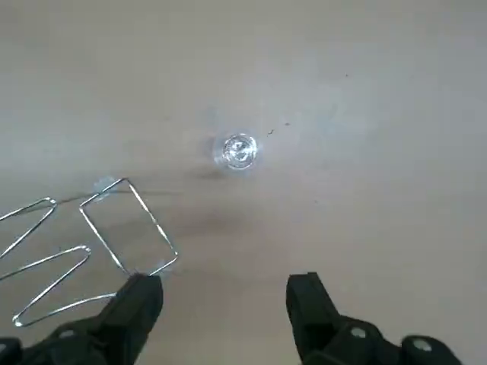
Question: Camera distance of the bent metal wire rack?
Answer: About 594 millimetres.

